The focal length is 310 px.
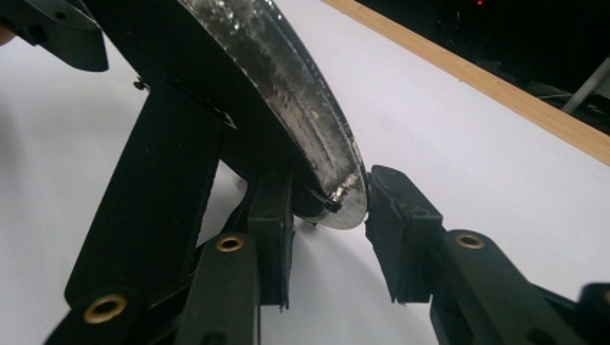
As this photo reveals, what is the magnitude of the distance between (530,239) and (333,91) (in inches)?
8.11

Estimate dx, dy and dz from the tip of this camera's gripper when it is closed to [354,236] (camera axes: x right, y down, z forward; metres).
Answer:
(0.024, 0.035, 0.092)

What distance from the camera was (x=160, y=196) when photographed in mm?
94

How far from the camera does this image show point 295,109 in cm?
7.5

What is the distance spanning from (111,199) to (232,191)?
121mm

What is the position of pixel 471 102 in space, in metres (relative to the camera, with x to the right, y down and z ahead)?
(0.176, -0.074, 0.329)

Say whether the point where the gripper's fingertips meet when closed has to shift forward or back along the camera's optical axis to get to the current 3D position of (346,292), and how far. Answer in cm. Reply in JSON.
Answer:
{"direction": "forward", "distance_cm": 6.6}

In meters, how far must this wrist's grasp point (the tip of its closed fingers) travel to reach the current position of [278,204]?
0.04

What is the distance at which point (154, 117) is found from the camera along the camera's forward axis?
9.8 cm

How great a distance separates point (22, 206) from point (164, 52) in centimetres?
18.1

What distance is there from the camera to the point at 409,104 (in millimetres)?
314

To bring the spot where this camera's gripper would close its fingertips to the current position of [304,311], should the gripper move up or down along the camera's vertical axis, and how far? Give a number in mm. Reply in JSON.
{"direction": "down", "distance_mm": 69}

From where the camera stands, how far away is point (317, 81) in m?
0.07

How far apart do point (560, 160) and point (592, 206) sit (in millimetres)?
52

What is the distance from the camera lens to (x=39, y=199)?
0.638 ft

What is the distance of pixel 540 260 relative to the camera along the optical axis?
20.8 cm

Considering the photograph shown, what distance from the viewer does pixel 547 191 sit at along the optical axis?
25.3 cm

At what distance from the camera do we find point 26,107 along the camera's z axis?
0.811 ft

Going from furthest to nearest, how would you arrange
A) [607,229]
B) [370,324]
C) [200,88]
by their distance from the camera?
[607,229]
[370,324]
[200,88]

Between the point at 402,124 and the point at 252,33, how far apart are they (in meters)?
0.25

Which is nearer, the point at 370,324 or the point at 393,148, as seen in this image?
the point at 370,324

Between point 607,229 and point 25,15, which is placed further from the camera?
point 607,229

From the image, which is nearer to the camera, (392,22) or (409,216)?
(409,216)

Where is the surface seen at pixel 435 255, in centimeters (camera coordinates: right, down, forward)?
(3.0, 1.9, 7.1)

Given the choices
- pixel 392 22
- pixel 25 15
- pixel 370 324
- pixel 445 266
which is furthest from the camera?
pixel 392 22

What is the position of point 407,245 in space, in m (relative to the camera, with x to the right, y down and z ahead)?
(0.024, 0.017, 0.074)

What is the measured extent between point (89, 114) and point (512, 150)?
366 mm
